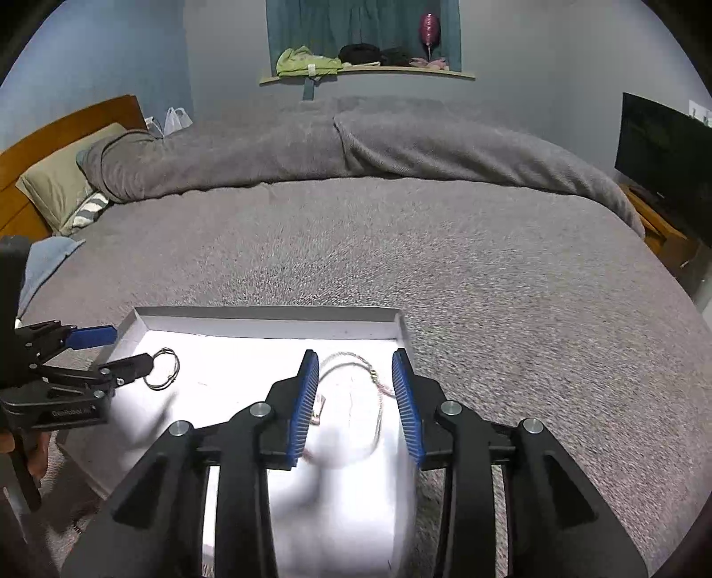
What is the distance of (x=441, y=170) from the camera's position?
0.496 m

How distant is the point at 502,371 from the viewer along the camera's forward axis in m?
0.186

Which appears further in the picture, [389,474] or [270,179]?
[270,179]

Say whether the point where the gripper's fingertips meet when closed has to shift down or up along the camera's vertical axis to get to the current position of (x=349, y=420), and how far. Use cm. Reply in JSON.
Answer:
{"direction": "down", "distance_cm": 5.0}

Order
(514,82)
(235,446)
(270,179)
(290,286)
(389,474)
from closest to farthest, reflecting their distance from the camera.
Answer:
(235,446) → (389,474) → (290,286) → (270,179) → (514,82)

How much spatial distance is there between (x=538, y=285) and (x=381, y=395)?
214 millimetres

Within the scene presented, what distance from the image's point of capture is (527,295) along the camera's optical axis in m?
0.245

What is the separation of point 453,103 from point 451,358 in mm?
1178

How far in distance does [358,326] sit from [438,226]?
0.223 m

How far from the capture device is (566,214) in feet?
1.250

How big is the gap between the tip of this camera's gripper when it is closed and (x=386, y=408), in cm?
6.6

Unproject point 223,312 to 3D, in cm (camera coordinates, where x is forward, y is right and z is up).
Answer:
(22.3, -11.4, -1.9)

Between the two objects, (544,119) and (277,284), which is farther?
(544,119)

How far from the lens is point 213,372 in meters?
0.209

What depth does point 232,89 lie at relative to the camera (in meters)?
1.579

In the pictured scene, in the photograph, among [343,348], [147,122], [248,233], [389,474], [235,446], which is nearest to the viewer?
[235,446]

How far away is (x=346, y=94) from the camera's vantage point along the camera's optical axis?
165.4cm

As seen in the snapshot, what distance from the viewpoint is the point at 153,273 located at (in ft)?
1.131

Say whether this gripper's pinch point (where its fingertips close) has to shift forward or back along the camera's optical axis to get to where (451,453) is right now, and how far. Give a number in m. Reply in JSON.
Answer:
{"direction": "back", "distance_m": 0.069}

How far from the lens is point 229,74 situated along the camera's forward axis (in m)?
1.487

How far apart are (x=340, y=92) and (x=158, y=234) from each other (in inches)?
72.26

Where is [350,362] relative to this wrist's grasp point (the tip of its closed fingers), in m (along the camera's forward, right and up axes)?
(0.077, -0.002, -0.018)

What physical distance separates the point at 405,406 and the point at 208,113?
2.533 metres

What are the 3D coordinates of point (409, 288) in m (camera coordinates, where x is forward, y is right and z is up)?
(0.272, 0.057, 0.004)

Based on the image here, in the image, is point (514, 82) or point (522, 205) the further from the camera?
point (514, 82)

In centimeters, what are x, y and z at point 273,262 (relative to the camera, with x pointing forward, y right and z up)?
(32.7, -9.8, 3.6)
